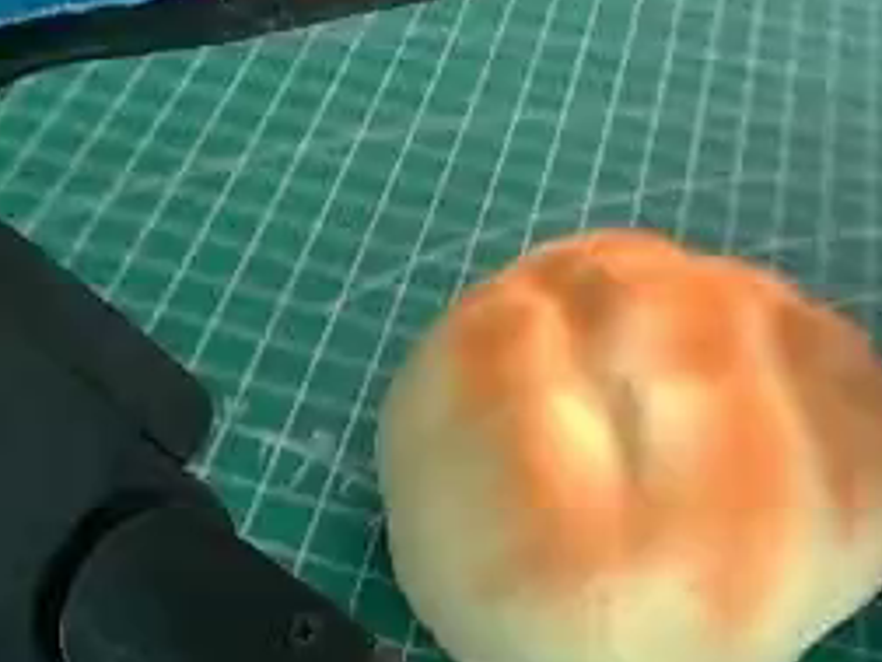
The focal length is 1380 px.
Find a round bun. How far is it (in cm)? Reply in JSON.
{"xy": [649, 467], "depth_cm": 17.6}
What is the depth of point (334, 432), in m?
0.224
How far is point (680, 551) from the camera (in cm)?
17.2
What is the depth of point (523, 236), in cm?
26.5
